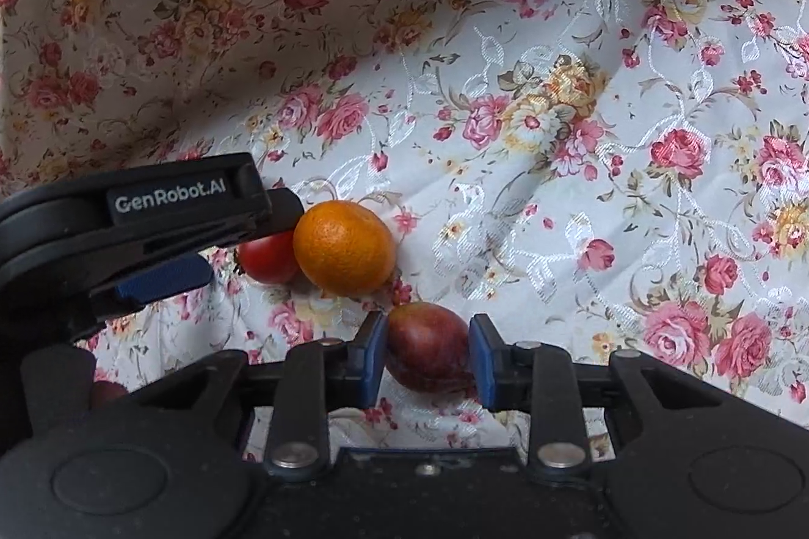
check: width of the orange @ (342, 244) < 3.8 inches?
[1] Yes [2] No
[1] Yes
What distance separates the floral cloth @ (602, 57) from the camera?
[1] 7.8 inches [2] 3.7 inches
[1] 7.8 inches
What's the distance from my viewpoint to the orange @ (342, 244)?
[1] 4.3 inches [2] 7.0 inches
[2] 7.0 inches
Work out how far the floral cloth @ (602, 57) is from the orange @ (342, 244).
[1] 0.6 inches [2] 1.3 inches [3] 2.8 inches [4] 5.8 inches
[4] 5.8 inches
Tell me how far into the scene the tomato @ (267, 260) sits, measured from the camera.
[1] 17.2 inches [2] 7.8 inches [3] 11.6 inches
[2] 7.8 inches
